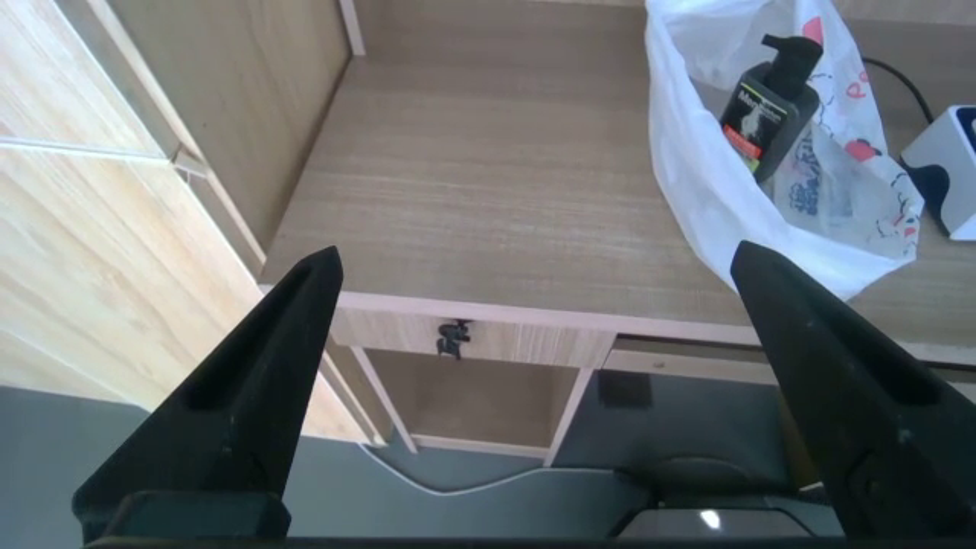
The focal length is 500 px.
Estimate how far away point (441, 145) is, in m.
0.514
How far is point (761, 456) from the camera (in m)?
1.045
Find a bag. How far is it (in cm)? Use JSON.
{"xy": [839, 218], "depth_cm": 45.1}
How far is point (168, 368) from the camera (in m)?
0.742
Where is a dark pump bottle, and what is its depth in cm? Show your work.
Location: (773, 104)
Edge pixels: (738, 83), (806, 122)
Span in pixels = sqrt((806 - 738)^2 + (122 - 83)^2) = 78 px
Real span ≈ 6.6 cm
Depth = focal length * real span / span in pixels = 500 * 6.6 / 78 = 42.3 cm
